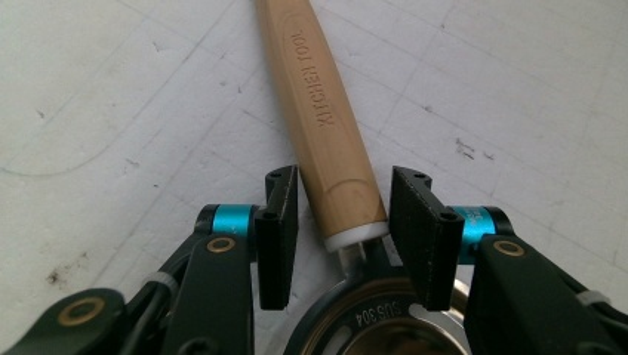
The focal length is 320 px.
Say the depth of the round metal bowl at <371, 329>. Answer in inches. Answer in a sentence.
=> The round metal bowl at <371, 329> sits 3.2 in from the camera.
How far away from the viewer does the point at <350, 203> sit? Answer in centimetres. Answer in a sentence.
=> Seen from the camera, the point at <350, 203> lies at a depth of 8.4 cm.
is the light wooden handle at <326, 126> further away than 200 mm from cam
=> no
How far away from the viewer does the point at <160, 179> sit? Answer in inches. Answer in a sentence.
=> The range from the camera to the point at <160, 179> is 4.3 in.
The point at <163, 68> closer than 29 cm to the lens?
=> yes
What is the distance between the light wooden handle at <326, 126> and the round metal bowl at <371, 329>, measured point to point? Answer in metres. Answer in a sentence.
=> Taking depth into account, the light wooden handle at <326, 126> and the round metal bowl at <371, 329> are 0.055 m apart.
